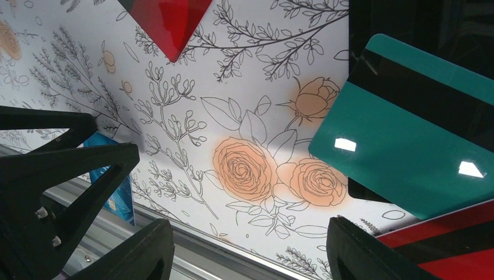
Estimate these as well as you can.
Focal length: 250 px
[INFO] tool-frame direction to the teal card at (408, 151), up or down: up
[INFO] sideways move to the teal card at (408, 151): right by 58 millimetres
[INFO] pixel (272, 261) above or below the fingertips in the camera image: below
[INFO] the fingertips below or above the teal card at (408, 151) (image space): below
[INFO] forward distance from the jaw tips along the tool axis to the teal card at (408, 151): 13 millimetres
